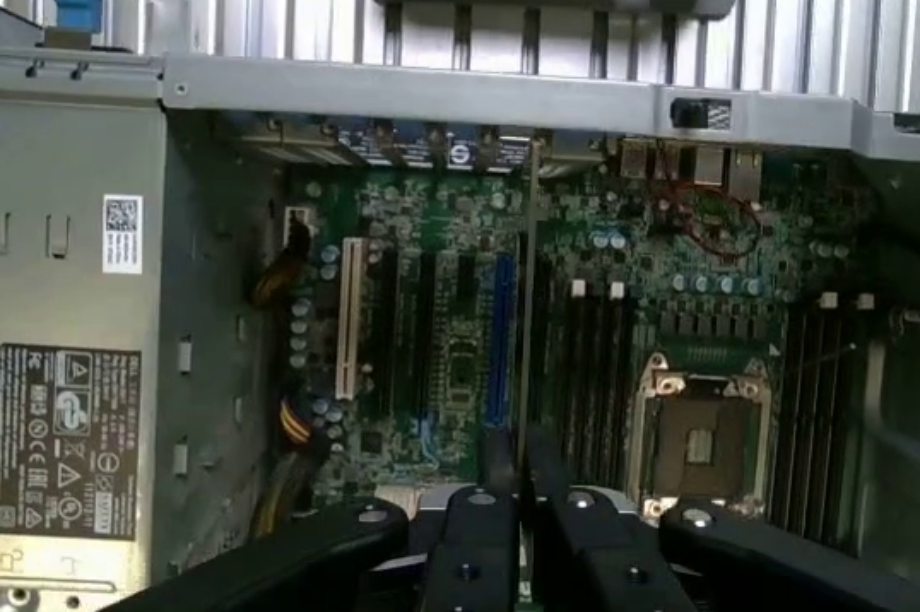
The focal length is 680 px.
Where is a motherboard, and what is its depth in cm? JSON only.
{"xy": [676, 257], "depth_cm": 37.2}
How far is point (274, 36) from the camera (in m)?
0.380
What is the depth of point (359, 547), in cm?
9.3
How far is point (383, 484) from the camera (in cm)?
37.6
